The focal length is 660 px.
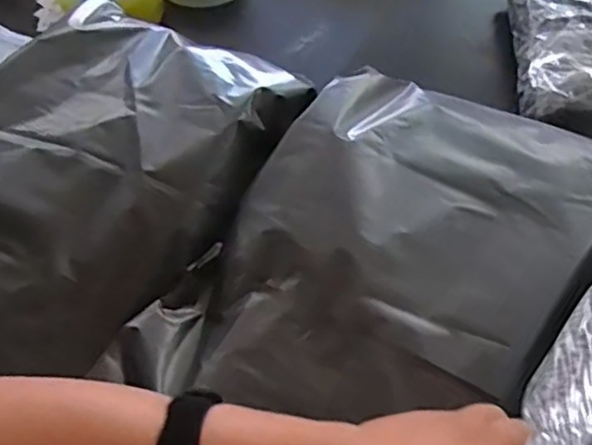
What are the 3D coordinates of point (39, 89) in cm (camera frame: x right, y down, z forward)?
(-26.0, -13.5, 70.2)

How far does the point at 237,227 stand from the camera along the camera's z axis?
582 mm

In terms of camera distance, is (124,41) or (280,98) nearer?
(280,98)

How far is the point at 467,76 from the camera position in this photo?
2.716 feet

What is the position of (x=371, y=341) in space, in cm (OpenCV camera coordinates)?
(5.7, 8.9, 48.4)

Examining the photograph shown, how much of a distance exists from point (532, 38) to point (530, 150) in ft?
0.684

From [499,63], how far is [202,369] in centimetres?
56.6

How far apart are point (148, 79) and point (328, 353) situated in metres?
0.340

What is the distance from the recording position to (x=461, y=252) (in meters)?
0.531

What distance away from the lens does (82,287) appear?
1.833 ft

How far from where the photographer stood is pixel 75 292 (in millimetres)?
558

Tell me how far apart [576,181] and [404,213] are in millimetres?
163

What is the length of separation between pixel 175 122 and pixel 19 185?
14.3 centimetres

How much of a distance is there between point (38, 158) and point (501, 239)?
0.411 metres

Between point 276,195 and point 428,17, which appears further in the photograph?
point 428,17

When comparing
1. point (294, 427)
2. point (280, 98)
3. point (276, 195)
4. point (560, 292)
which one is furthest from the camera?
point (280, 98)

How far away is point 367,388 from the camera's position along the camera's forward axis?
1.550ft

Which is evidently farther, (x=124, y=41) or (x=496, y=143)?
(x=124, y=41)

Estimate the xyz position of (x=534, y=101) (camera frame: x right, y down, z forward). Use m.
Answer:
(0.258, -0.131, 0.697)

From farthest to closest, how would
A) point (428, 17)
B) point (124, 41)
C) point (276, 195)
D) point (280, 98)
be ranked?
point (428, 17) > point (124, 41) > point (280, 98) > point (276, 195)

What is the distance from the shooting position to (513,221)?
1.796 ft

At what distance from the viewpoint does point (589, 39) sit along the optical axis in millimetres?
704

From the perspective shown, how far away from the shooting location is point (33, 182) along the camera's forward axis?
57.9 centimetres
